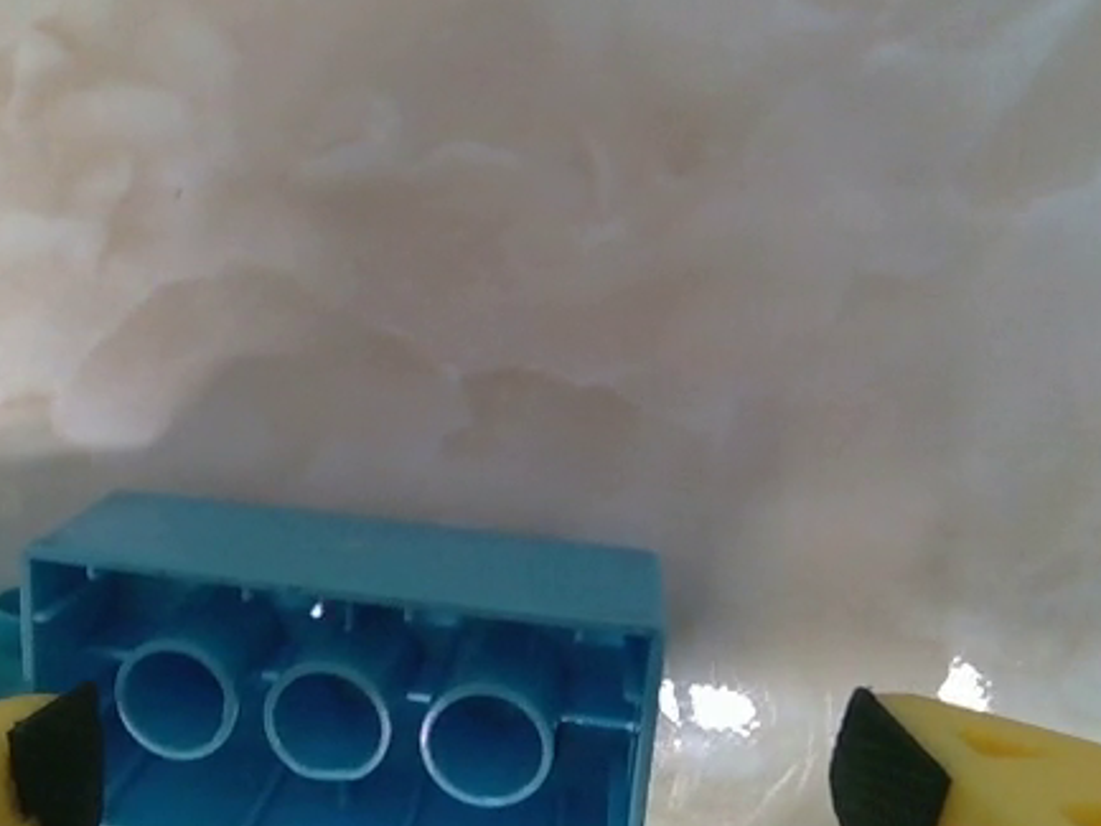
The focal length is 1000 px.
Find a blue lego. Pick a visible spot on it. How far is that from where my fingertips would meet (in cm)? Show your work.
Where the fingertips would meet: pixel (464, 744), depth ≈ 9.3 cm
Blue lego: pixel (352, 697), depth ≈ 10.4 cm
Ahead = object depth - fingertip depth = 10.4 - 9.3 = 1.1 cm
Right of the fingertips ≈ -1.2 cm
Down from the fingertips ≈ -0.1 cm
Distance = √(ahead² + right² + down²) = √(1.1² + (-1.2)² + (-0.1)²) = 1.6 cm
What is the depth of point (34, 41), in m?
0.115
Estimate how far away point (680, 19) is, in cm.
10.3
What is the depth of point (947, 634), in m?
0.110
